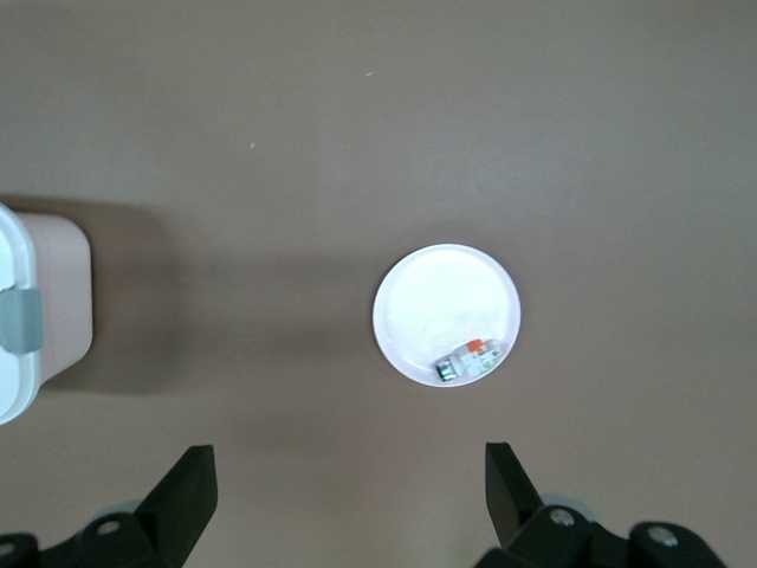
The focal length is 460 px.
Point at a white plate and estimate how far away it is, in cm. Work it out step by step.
Location: (447, 296)
Edges: (397, 370), (493, 260)
Size in pixels = sqrt((493 - 397)^2 + (370 - 260)^2) = 146 px
Actual size ≈ 18.5 cm
Distance = focal length * actual size / size in pixels = 460 * 18.5 / 146 = 58.3 cm
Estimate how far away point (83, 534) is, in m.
0.102
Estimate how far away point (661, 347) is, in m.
0.592
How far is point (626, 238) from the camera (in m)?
0.571
